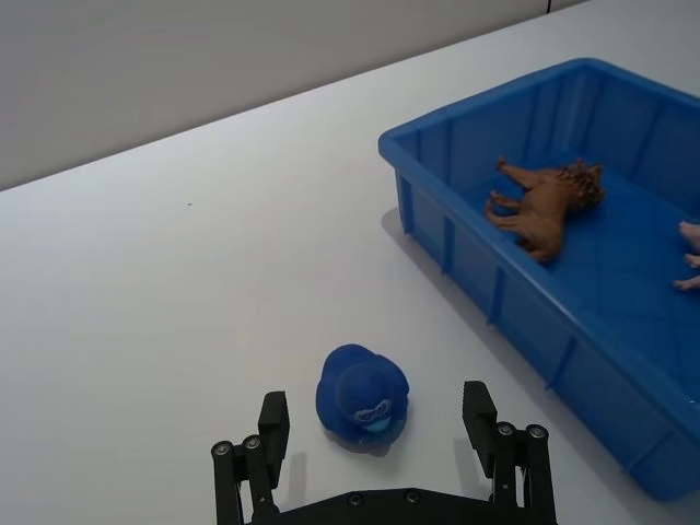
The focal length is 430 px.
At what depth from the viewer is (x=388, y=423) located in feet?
0.63

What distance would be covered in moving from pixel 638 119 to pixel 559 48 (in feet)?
0.83

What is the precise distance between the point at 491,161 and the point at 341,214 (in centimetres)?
12.1

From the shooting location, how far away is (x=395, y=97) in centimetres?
45.9

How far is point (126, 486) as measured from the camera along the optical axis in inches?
8.58

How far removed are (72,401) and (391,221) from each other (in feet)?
0.78

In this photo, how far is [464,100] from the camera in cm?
29.2

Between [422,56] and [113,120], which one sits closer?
[113,120]

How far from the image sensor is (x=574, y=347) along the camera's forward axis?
0.18 metres

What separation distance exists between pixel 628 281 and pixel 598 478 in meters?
0.12

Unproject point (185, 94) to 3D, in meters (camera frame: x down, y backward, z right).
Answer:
(-0.172, -0.456, -0.177)

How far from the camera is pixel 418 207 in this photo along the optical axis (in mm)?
278

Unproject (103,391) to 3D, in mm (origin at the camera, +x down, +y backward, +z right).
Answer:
(82, -259, -150)

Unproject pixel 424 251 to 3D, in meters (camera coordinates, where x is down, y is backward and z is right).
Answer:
(-0.004, -0.302, 0.051)

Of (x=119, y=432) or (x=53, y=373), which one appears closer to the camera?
(x=119, y=432)

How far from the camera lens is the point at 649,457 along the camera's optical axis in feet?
0.56

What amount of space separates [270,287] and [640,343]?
22.3cm

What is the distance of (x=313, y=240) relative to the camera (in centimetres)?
32.5

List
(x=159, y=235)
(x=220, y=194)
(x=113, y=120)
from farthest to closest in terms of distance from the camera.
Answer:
(x=113, y=120)
(x=220, y=194)
(x=159, y=235)

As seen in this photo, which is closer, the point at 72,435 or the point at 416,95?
the point at 72,435

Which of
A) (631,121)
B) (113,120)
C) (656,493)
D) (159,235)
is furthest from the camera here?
(113,120)

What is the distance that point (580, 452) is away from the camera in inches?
7.83

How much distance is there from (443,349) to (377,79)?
355mm
